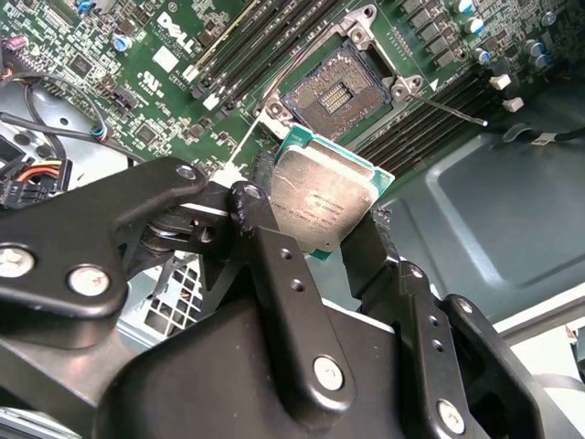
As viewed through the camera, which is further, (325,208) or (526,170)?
(526,170)

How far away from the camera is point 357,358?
3.06 inches

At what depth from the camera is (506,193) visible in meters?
0.22

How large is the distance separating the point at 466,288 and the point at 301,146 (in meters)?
0.13

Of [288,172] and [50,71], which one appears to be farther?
[50,71]

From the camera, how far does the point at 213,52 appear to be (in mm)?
233

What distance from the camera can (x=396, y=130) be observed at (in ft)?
0.86

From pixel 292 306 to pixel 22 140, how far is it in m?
0.26

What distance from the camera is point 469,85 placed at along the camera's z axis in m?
0.25

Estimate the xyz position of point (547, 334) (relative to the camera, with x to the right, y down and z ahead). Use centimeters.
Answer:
(11.6, 5.3, 16.2)

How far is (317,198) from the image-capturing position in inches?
5.68

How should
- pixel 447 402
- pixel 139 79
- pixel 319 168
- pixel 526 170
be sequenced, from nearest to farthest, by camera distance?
pixel 447 402 < pixel 319 168 < pixel 526 170 < pixel 139 79

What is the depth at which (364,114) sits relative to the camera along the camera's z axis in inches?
10.11

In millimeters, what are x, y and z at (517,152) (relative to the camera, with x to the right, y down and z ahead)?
(150, -43, 237)

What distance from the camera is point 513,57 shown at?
23.7 centimetres

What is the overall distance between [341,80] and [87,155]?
0.21 m

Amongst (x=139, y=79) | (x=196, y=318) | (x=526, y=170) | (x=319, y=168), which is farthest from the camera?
(x=196, y=318)

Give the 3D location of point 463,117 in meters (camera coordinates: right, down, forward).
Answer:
(0.123, -0.072, 0.257)

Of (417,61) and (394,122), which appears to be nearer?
(417,61)

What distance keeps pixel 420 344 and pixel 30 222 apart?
85 millimetres

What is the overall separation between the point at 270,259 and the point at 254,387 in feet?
0.10

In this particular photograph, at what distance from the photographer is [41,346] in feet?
0.19
